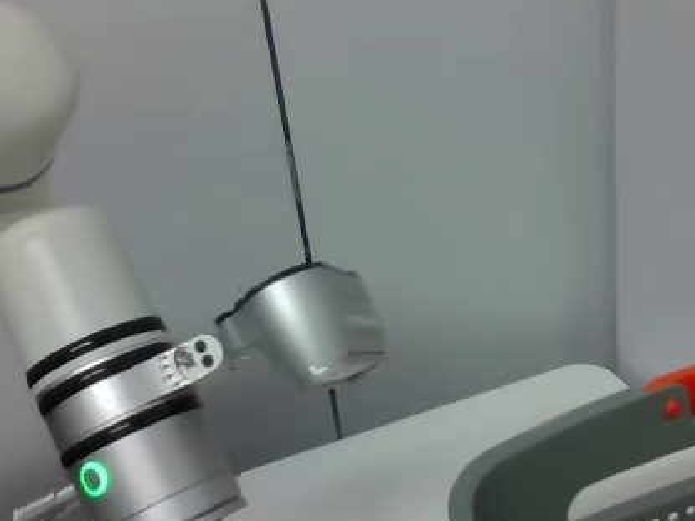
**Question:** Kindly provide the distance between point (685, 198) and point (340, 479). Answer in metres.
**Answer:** 0.308 metres.

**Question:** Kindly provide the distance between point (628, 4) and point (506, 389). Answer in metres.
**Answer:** 0.301 metres.

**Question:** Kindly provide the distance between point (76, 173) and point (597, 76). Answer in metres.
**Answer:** 0.366 metres.

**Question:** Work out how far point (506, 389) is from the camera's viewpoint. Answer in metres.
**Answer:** 0.793 metres.

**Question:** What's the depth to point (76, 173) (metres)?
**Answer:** 0.665 metres.

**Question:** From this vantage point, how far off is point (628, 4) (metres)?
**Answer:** 0.678 metres.

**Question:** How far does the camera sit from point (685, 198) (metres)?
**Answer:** 0.682 metres.

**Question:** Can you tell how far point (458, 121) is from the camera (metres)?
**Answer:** 0.716 metres.

